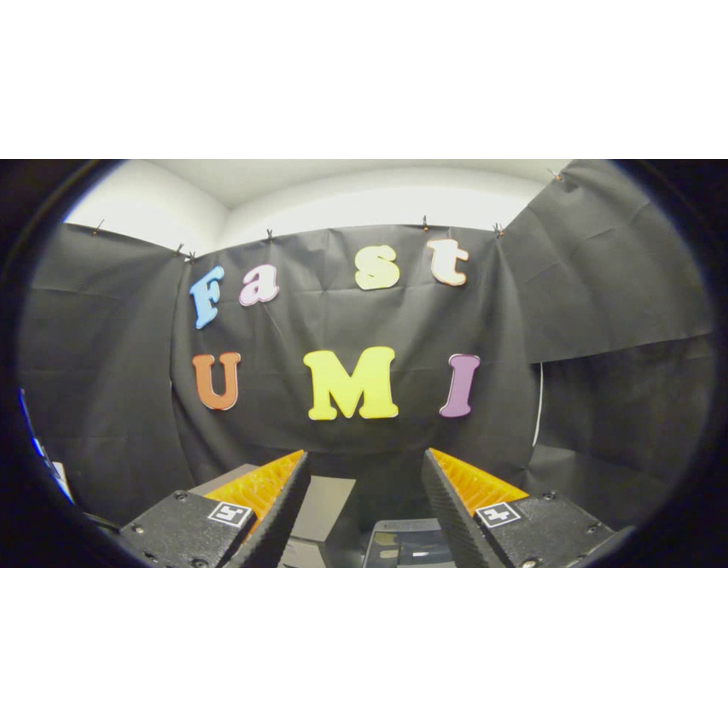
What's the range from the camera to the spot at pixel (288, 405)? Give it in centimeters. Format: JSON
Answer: {"value_cm": 94.9}
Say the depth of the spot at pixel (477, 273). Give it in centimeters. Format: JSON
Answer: {"value_cm": 85.9}
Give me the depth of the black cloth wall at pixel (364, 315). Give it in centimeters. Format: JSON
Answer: {"value_cm": 90.6}
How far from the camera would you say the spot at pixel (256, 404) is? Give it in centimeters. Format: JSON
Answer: {"value_cm": 96.9}
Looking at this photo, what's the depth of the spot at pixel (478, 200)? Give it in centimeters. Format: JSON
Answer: {"value_cm": 93.6}
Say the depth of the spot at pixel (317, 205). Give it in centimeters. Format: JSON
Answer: {"value_cm": 122.4}
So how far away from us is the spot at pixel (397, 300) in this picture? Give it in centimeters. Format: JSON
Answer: {"value_cm": 89.6}
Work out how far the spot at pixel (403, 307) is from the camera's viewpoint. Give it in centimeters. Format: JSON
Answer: {"value_cm": 89.1}
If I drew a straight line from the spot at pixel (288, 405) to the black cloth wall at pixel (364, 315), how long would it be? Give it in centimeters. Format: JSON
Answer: {"value_cm": 52.9}
